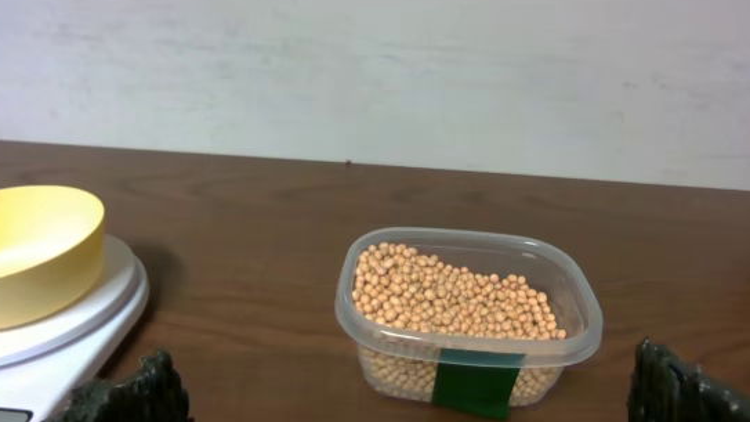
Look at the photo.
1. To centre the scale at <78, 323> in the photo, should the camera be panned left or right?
left
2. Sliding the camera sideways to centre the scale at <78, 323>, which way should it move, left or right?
left
